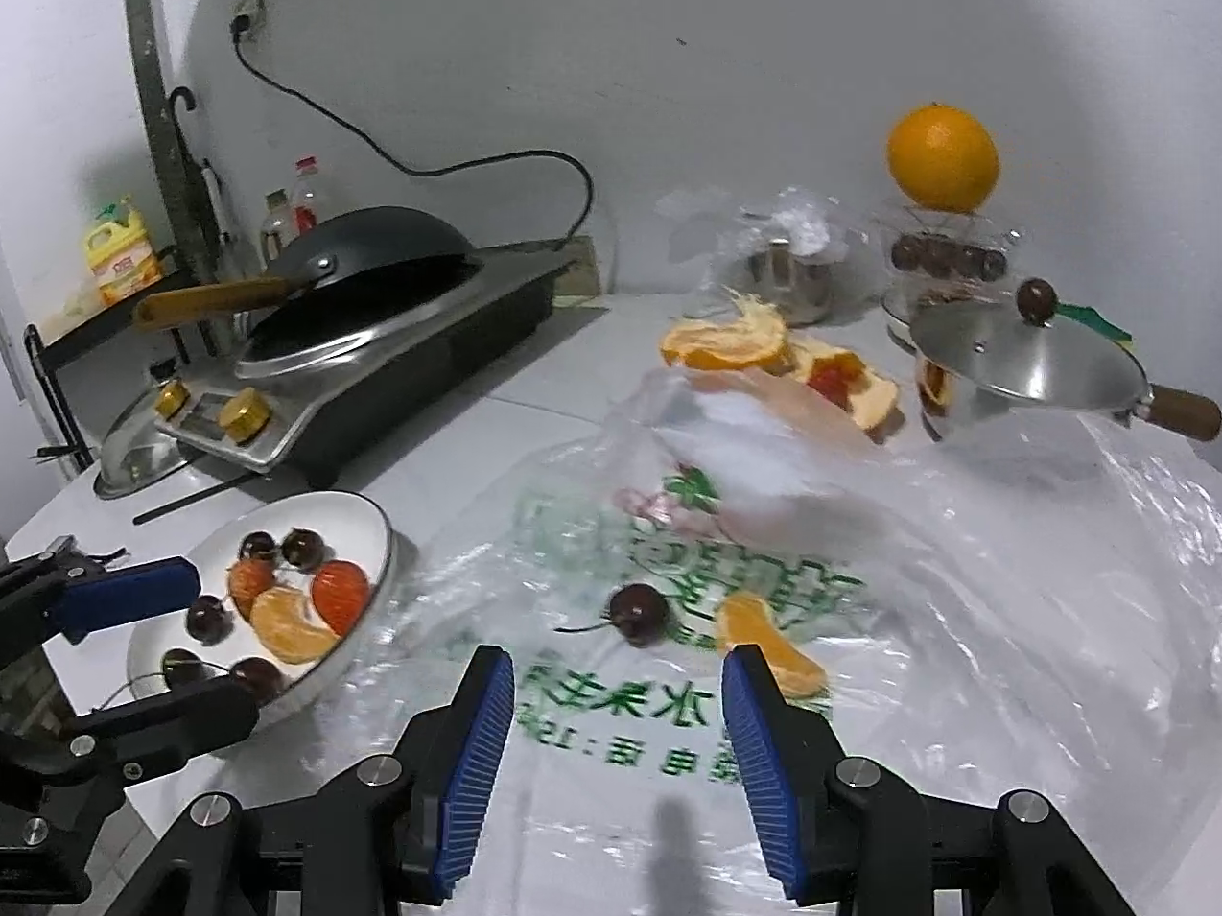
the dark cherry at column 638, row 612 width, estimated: 2.8 cm
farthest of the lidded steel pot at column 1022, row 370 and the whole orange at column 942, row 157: the whole orange
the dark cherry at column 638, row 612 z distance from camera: 25.3 cm
